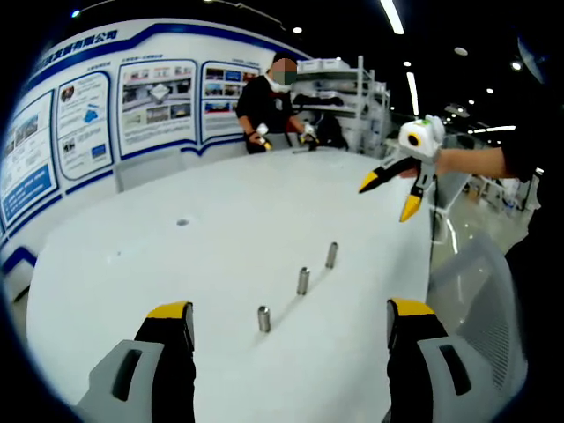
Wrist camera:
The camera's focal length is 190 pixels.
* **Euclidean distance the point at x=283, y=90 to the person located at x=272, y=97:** 10.3 cm
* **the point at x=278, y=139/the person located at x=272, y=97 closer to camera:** the person located at x=272, y=97
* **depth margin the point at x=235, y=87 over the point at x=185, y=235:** 160.4 cm
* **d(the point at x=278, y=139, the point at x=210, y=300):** 147.8 cm
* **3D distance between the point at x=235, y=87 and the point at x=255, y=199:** 226.4 cm
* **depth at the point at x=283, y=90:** 123.6 cm
